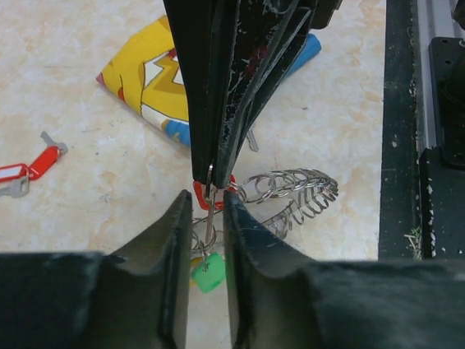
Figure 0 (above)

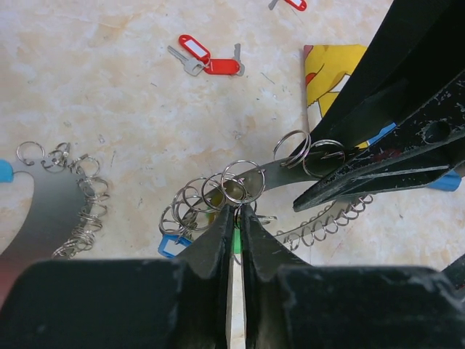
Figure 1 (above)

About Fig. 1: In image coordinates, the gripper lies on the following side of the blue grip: right.
